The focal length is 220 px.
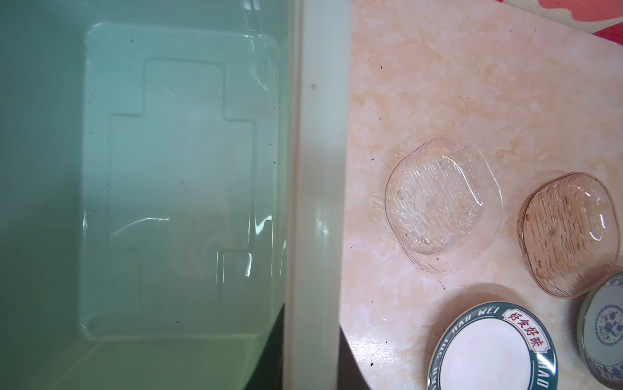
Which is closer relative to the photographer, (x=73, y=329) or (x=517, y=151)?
(x=73, y=329)

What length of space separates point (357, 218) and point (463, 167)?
0.505 feet

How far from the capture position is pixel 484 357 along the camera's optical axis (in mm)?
284

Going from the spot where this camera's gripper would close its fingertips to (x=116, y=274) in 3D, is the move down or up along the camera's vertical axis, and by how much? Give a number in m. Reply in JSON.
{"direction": "down", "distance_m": 0.030}

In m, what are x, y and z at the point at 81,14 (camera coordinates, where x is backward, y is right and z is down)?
(-0.208, -0.216, -0.158)

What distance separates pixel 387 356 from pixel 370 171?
0.215 metres

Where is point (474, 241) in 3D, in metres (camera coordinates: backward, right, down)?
(-0.285, 0.220, 0.062)

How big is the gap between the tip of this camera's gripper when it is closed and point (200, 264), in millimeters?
182

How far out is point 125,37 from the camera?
219 millimetres

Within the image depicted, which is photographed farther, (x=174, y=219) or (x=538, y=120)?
(x=538, y=120)

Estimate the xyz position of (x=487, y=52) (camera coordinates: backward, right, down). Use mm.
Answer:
(-286, 239, -170)

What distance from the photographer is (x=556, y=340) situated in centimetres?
30.3

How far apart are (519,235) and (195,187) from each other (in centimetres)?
40.7

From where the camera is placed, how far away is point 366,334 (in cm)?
26.7

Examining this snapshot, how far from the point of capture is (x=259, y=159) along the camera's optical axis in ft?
0.792

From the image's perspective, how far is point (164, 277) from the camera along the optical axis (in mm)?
230

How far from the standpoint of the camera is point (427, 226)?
27.6cm

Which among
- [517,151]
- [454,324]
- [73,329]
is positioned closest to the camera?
[73,329]

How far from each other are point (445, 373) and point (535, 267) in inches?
7.14

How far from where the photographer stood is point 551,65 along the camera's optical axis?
11.75 inches

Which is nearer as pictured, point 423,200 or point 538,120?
point 423,200

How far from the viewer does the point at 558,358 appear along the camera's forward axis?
0.998ft

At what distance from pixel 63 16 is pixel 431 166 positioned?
1.342 ft

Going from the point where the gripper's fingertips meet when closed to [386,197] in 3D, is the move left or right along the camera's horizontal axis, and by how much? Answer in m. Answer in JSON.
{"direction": "right", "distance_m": 0.100}

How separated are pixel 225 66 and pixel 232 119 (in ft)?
0.172

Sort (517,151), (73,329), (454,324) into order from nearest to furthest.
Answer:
1. (73,329)
2. (454,324)
3. (517,151)

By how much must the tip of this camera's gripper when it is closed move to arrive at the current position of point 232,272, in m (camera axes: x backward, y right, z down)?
(-0.145, -0.080, 0.033)
